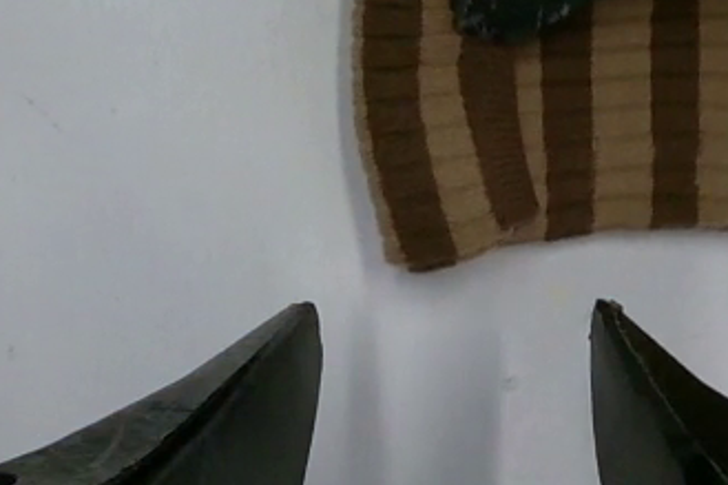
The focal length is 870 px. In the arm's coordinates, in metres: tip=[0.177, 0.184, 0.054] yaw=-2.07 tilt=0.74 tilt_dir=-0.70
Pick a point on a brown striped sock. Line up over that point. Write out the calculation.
Brown striped sock: pixel (684, 67)
Where the gripper would land: (425, 270)
Error right in the image ≈ 0.056 m
Error up in the image ≈ 0.044 m
Image right, in the arm's axes = (cos(yaw), sin(yaw)) = (cos(-2.07), sin(-2.07)) = (-0.479, -0.878)
Image up, in the arm's axes = (-sin(yaw), cos(yaw)) = (0.878, -0.479)
Move = error right * image right + error up * image up = 0.056 * (-0.479, -0.878) + 0.044 * (0.878, -0.479) = (0.012, -0.070) m
Target = tip + move = (0.177, 0.184) + (0.012, -0.070) = (0.189, 0.114) m
Length of the move = sqrt(0.012^2 + (-0.070)^2) = 0.071 m
Lined up before the move (within 0.02 m)? 0.071 >= 0.02, so no
